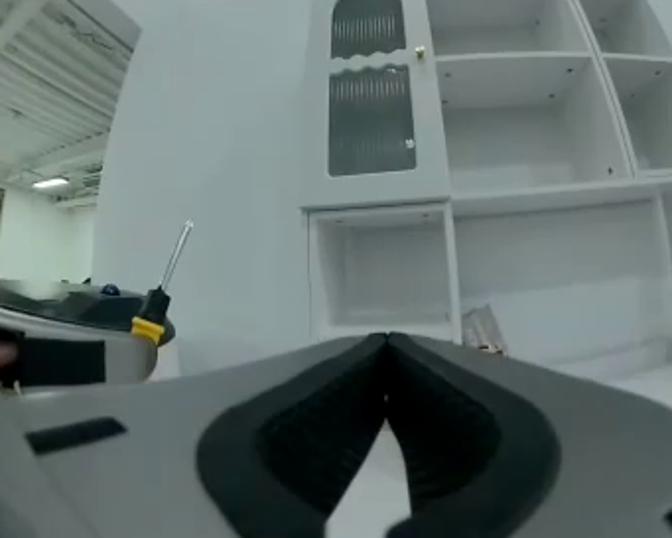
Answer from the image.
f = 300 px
> Say which is nearer to the lens: pixel <322, 16> or pixel <241, 160>.
Looking at pixel <322, 16> and pixel <241, 160>, the camera sits closer to pixel <322, 16>.
> In this picture, how far from the camera is pixel <505, 2>?
Along the camera's viewing axis, pixel <505, 2> is 55.7 centimeters out.
> quick check: pixel <550, 117> or pixel <613, 196> closer to cam?
From the camera's viewpoint, the closer of pixel <550, 117> and pixel <613, 196> is pixel <613, 196>.
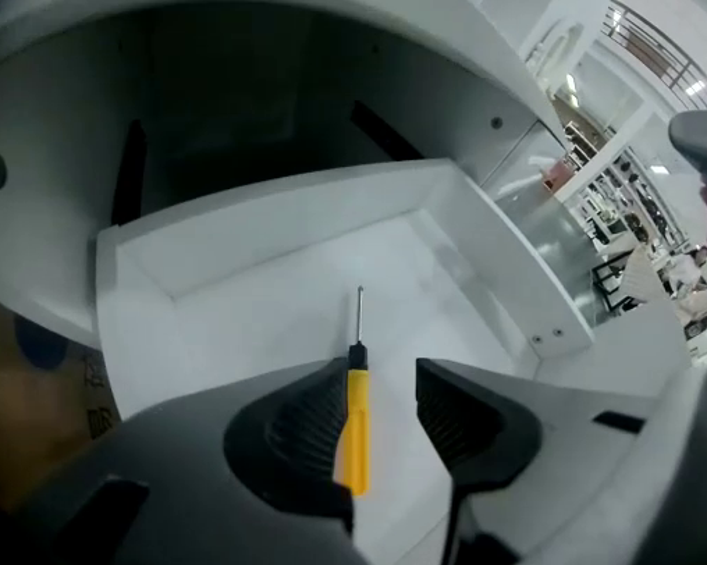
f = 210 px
> Say which is nearer to the lens: the screwdriver seen at <354, 436> or pixel <253, 344>.
Looking at the screwdriver seen at <354, 436> and pixel <253, 344>, the camera sits closer to the screwdriver seen at <354, 436>.
> In this picture, how far from the camera is pixel <331, 334>?
Along the camera's viewing axis, pixel <331, 334> is 17.9 centimeters out.
> quick check: pixel <326, 201> or pixel <430, 135> closer to cam?
From the camera's viewpoint, the closer of pixel <326, 201> and pixel <430, 135> is pixel <326, 201>.
